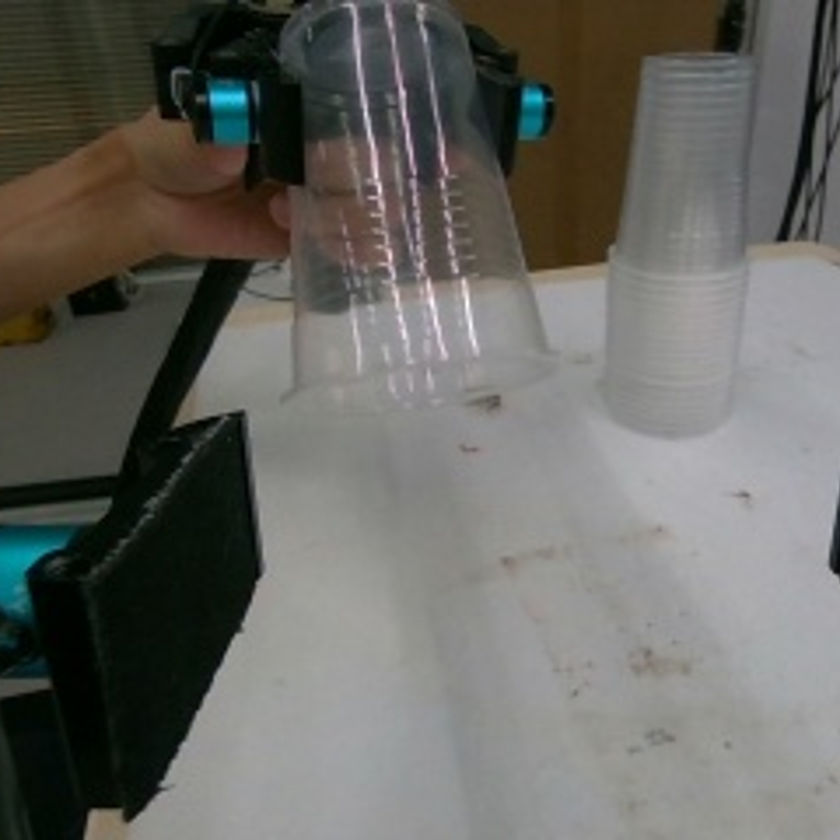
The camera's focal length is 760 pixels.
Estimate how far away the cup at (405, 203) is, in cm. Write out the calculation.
True size ≈ 5.0 cm
Endpoints: (291, 206), (508, 201)
Apparent size = √((508 − 291)² + (206 − 201)²) = 217 px
Distance from the camera = focal length × true size / apparent size = 760 × 5.0 / 217 = 17.5 cm
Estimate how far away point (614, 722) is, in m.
0.247
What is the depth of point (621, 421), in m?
0.413
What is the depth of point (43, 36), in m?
2.356
